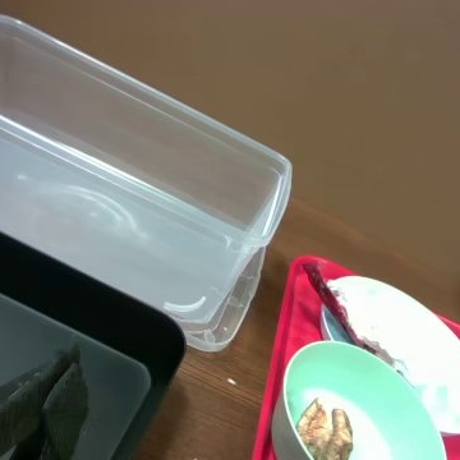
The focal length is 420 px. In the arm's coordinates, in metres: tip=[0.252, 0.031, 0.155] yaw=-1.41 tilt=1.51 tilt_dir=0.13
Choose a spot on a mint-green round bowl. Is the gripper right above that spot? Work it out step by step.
Mint-green round bowl: at (339, 375)
Going straight down, the gripper lands: below the picture
Error right in the picture: about 0.117 m
Error up in the picture: about 0.154 m
Picture right, in the arm's axes = (cos(yaw), sin(yaw)) = (cos(-1.41), sin(-1.41)) = (0.160, -0.987)
Picture up, in the arm's axes = (-sin(yaw), cos(yaw)) = (0.987, 0.160)
Move = error right * picture right + error up * picture up = 0.117 * (0.160, -0.987) + 0.154 * (0.987, 0.160) = (0.171, -0.091) m
Goal = tip + move = (0.252, 0.031) + (0.171, -0.091) = (0.423, -0.060) m
Length of the move = sqrt(0.171^2 + (-0.091)^2) = 0.194 m
Lined up (within 0.02 m)? 0.194 >= 0.02, so no
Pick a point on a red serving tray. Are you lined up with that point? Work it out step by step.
Red serving tray: at (297, 336)
Going straight down, the gripper lands: below the picture
Error right in the picture: about 0.095 m
Error up in the picture: about 0.209 m
Picture right, in the arm's axes = (cos(yaw), sin(yaw)) = (cos(-1.41), sin(-1.41)) = (0.160, -0.987)
Picture up, in the arm's axes = (-sin(yaw), cos(yaw)) = (0.987, 0.160)
Move = error right * picture right + error up * picture up = 0.095 * (0.160, -0.987) + 0.209 * (0.987, 0.160) = (0.221, -0.060) m
Goal = tip + move = (0.252, 0.031) + (0.221, -0.060) = (0.473, -0.029) m
Length of the move = sqrt(0.221^2 + (-0.060)^2) = 0.229 m
Lined up (within 0.02 m)? 0.229 >= 0.02, so no
